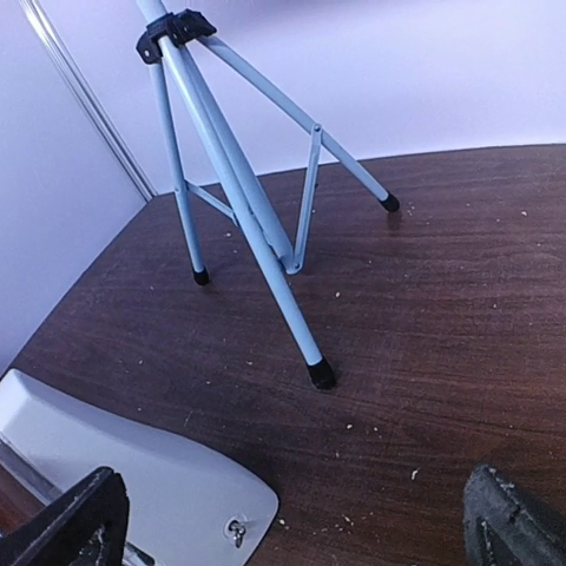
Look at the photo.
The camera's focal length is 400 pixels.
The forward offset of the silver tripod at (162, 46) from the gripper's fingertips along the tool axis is 0.247 meters.
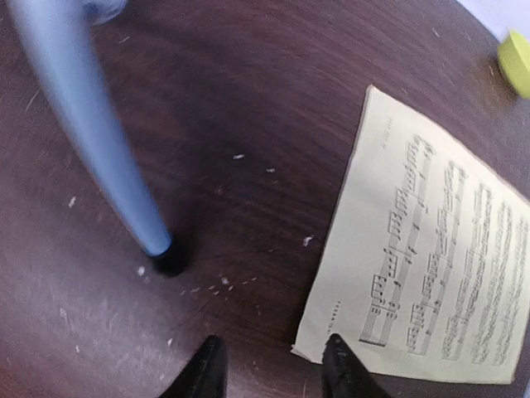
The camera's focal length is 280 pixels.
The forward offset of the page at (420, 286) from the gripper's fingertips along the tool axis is 0.079 meters.
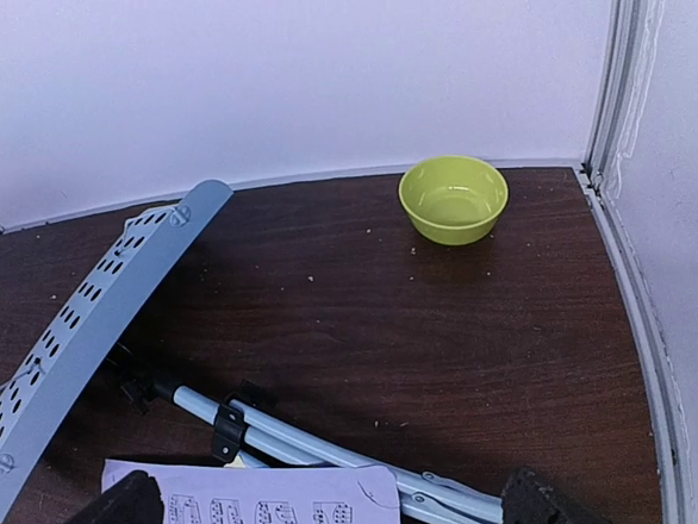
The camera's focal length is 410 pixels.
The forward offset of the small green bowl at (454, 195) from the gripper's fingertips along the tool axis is 0.374 meters.
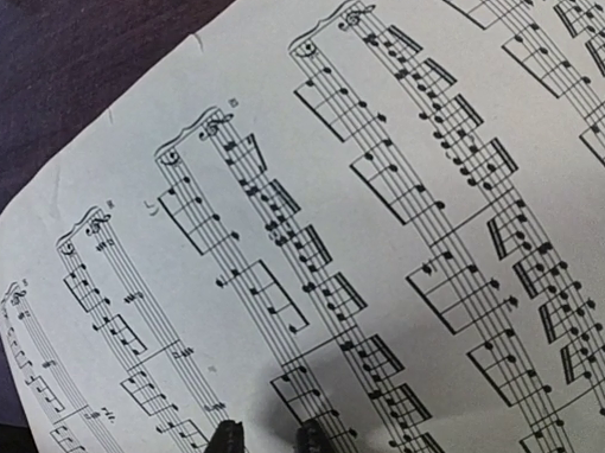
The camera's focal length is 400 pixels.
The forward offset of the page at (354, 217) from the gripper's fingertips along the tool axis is 0.021 meters.
